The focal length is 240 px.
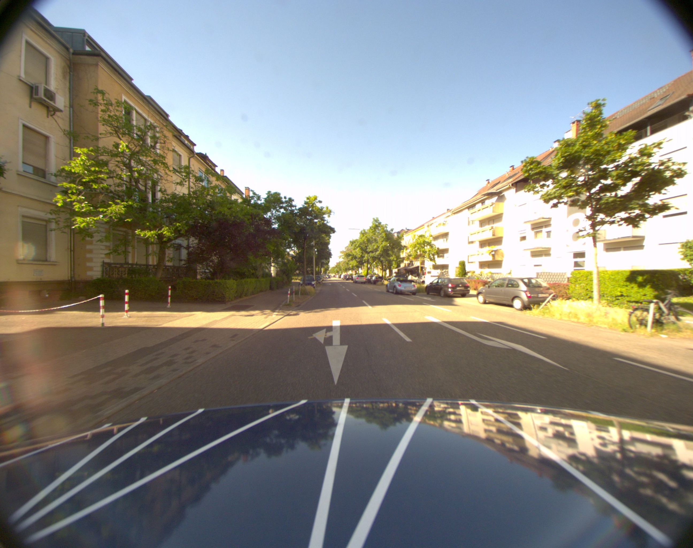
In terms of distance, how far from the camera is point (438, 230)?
41891 millimetres

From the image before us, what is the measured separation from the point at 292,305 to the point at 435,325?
8.05 m

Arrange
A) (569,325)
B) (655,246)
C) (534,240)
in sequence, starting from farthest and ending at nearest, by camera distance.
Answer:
(534,240) > (655,246) > (569,325)

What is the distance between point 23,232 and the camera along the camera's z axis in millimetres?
10192

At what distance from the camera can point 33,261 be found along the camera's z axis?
10.5 metres

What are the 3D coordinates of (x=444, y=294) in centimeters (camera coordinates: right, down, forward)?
(683, 125, 1720)

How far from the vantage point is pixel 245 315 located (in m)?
10.1

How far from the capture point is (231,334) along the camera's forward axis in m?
7.13

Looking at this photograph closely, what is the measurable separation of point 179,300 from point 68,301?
4821mm

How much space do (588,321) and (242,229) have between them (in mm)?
14036

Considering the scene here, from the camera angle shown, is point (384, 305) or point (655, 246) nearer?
point (384, 305)

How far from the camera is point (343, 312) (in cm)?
1102

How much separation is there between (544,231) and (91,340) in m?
31.2

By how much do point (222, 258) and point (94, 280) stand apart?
6.77m

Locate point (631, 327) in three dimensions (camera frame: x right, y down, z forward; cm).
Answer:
(805, 144, 691)

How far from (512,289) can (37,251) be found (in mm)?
21598

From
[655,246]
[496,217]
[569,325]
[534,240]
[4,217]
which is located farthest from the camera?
[496,217]

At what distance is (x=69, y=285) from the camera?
11743mm

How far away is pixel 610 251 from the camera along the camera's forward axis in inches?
706

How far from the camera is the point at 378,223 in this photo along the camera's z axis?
1488 inches

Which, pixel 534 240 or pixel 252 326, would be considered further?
pixel 534 240

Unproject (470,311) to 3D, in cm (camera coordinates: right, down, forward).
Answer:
(584, 162, 1154)

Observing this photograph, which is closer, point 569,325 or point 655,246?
point 569,325
